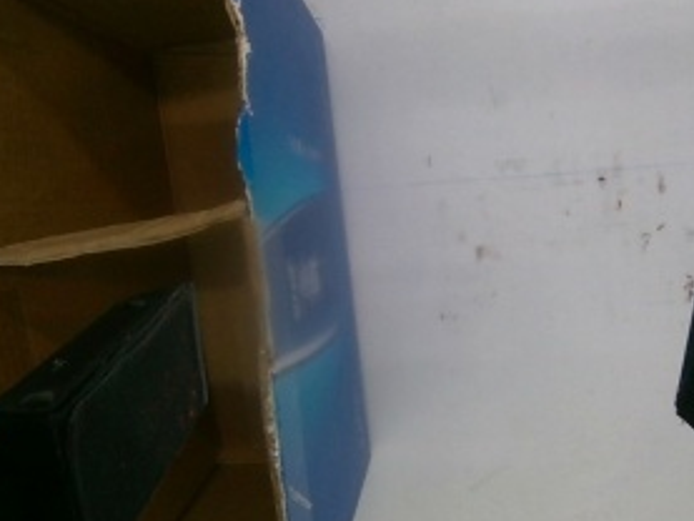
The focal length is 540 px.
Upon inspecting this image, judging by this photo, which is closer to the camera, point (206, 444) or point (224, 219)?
point (224, 219)

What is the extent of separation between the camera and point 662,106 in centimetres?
27.8

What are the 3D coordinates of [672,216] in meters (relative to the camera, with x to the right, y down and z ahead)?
(0.178, -0.024, 0.284)

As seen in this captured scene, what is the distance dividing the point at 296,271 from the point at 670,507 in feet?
0.909

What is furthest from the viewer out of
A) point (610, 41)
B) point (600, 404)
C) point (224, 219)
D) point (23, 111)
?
point (600, 404)

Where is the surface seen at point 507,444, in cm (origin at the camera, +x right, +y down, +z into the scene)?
(9.6, 11.0, 31.4)

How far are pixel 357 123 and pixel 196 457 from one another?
20.9cm

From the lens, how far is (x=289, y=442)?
0.166 m

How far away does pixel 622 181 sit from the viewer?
28.6 cm

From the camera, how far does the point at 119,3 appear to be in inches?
9.29

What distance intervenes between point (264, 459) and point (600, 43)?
0.305 metres

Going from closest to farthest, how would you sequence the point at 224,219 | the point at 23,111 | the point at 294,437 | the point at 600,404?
1. the point at 224,219
2. the point at 294,437
3. the point at 23,111
4. the point at 600,404

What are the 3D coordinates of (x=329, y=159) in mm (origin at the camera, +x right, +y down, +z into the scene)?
(-8, -52, 279)

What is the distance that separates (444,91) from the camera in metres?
0.294

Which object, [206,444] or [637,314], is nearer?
[637,314]

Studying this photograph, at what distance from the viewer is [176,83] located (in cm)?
30.9

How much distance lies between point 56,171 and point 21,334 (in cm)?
6.8

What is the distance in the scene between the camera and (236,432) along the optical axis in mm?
335

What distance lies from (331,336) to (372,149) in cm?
11.5

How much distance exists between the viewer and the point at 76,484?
0.062m

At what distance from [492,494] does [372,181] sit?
200 millimetres

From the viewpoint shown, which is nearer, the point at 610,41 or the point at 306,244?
the point at 306,244

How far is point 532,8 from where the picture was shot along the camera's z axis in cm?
28.3
